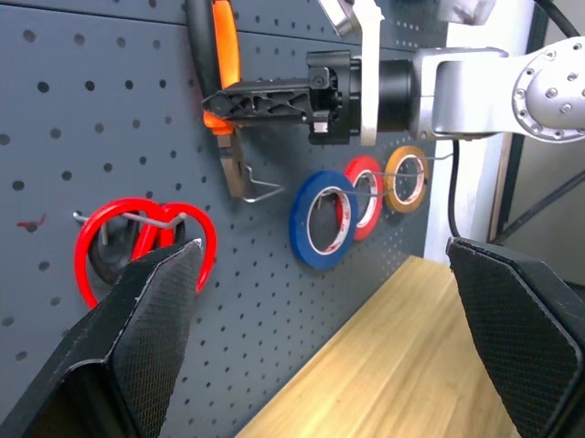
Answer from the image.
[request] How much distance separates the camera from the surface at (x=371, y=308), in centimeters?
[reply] 53.8 cm
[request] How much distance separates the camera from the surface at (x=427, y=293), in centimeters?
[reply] 57.4 cm
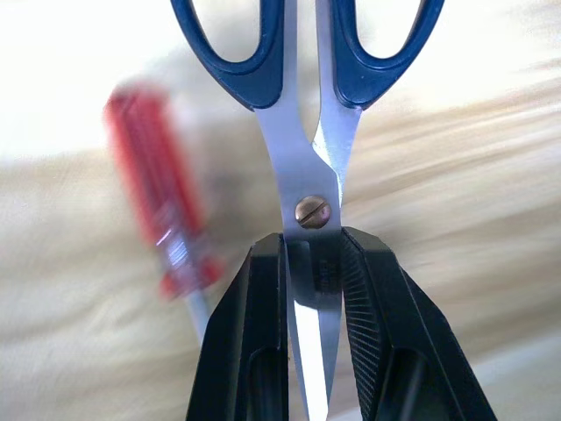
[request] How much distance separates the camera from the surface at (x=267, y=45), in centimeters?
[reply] 8.3 cm
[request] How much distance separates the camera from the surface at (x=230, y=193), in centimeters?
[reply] 14.1 cm
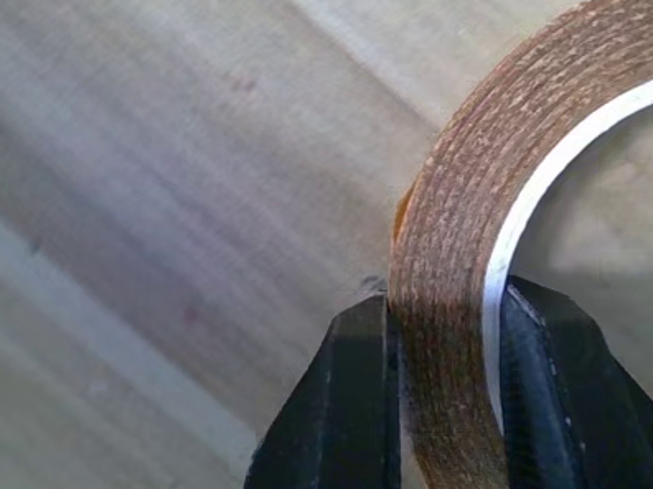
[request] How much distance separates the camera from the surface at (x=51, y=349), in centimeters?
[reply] 11.7 cm
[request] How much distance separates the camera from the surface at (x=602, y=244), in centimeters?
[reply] 10.0 cm
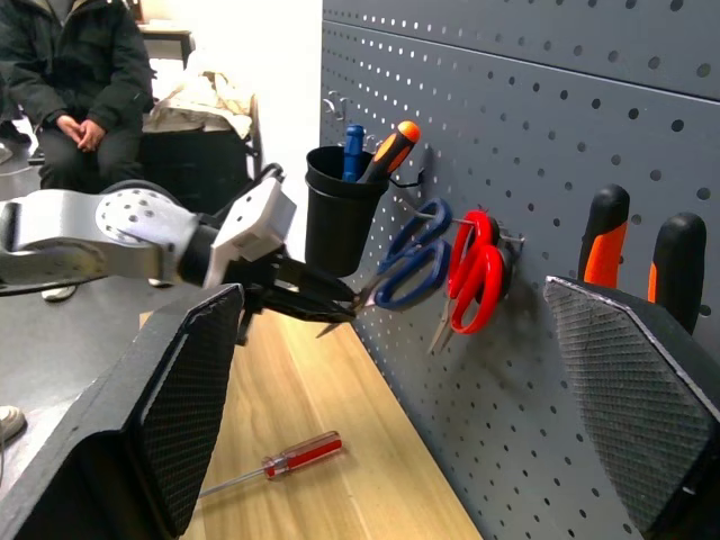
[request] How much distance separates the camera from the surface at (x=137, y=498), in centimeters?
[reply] 6.2 cm
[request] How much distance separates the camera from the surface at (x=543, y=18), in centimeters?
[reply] 25.6 cm
